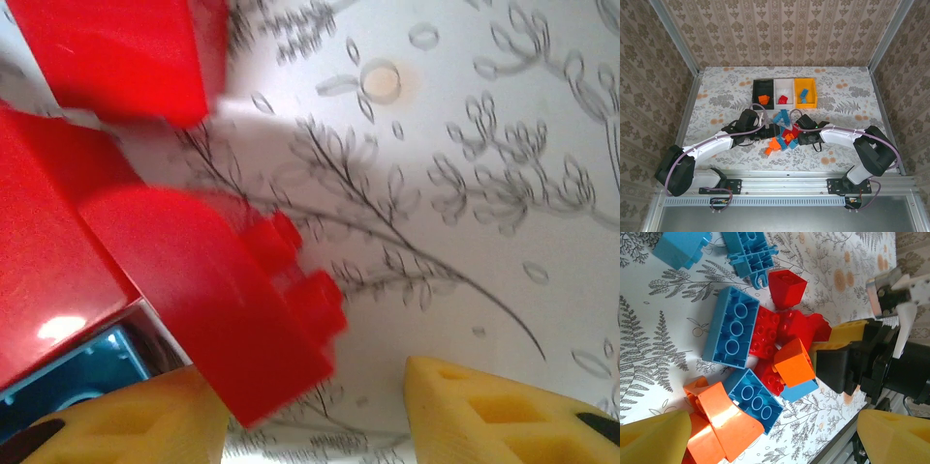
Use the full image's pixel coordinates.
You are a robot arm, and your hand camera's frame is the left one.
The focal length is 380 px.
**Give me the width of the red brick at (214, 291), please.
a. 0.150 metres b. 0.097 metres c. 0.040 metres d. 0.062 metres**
c

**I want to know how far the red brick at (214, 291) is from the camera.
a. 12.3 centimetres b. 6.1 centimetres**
b

